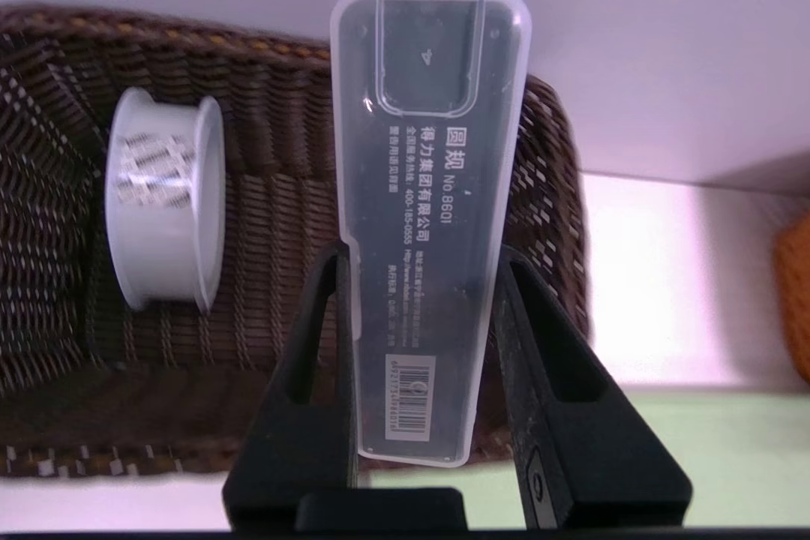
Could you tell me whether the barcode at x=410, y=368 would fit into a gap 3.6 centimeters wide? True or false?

true

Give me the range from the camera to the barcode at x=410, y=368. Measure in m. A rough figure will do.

0.15 meters

